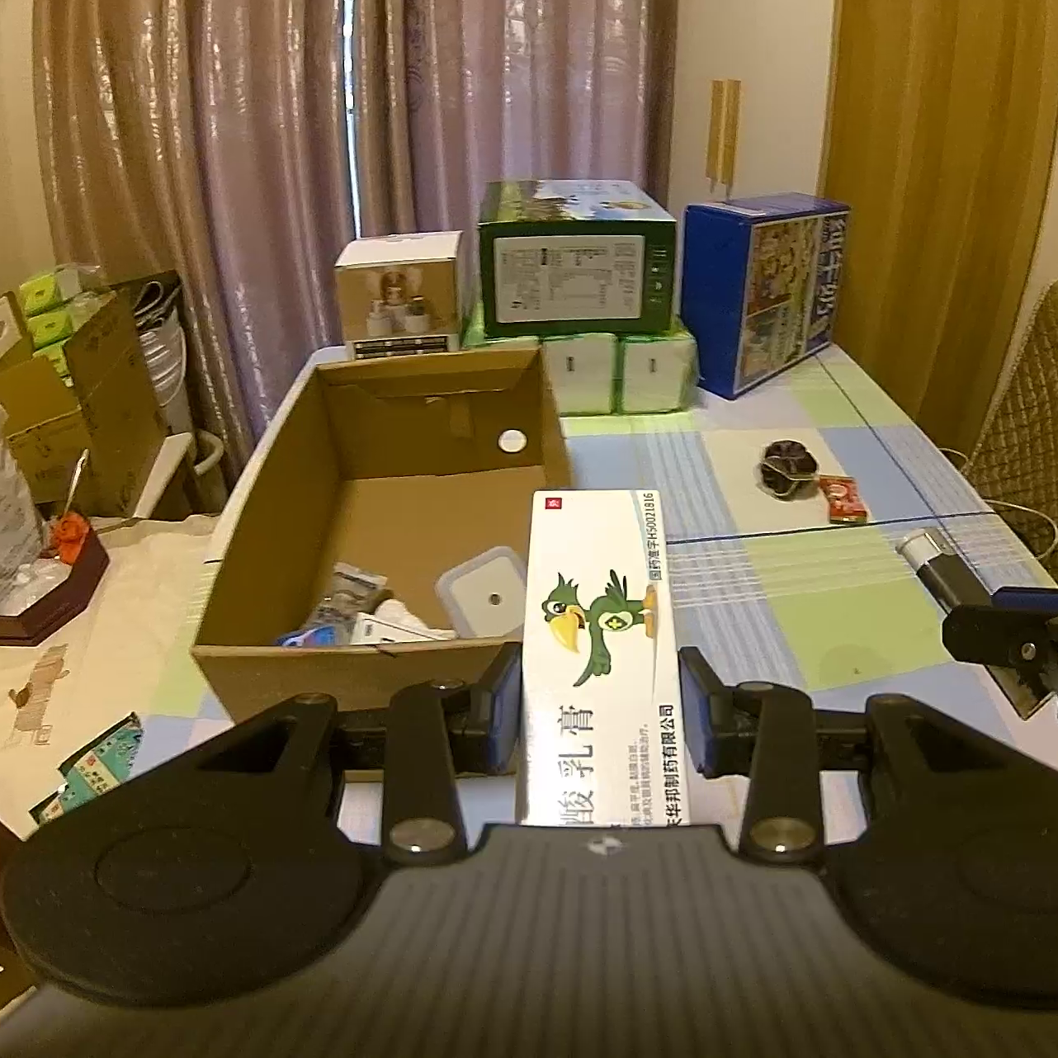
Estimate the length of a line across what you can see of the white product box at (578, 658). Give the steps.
True size: about 3.8 cm
Opposite edges: (523, 658), (676, 658)
Apparent size = 676 - 523 = 153 px
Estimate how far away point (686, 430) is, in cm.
69.8
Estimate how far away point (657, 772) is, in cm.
13.1
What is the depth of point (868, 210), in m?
0.833
